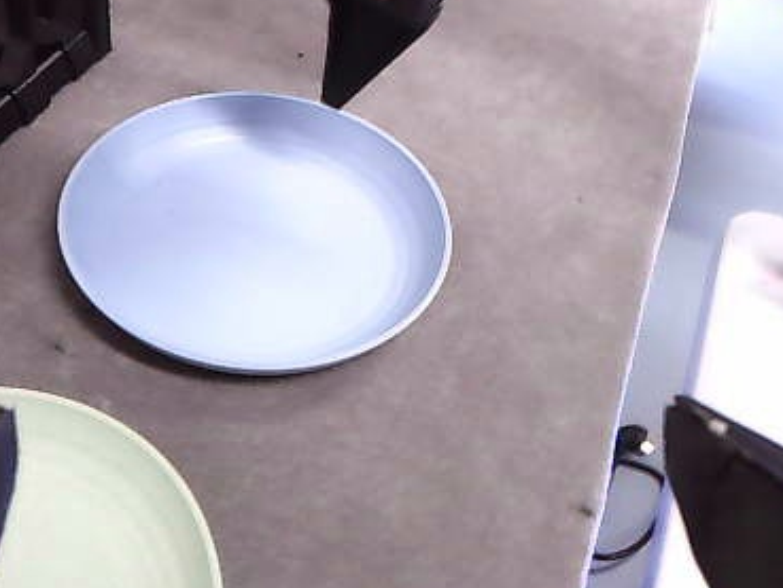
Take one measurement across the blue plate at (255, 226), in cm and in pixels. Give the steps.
Actual span ≈ 20.3 cm
Edge pixels: (56, 233), (450, 233)
Span in the image = 450 − 56 = 394 px
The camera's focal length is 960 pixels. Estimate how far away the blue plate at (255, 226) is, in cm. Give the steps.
Depth = focal length × actual span / span in the image = 960 × 20.3 / 394 = 49.5 cm
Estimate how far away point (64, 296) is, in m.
0.473
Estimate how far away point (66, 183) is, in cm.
50.0
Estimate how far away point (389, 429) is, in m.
0.441
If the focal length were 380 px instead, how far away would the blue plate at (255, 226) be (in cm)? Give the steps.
Depth = focal length × actual span / span in the image = 380 × 20.3 / 394 = 19.6 cm
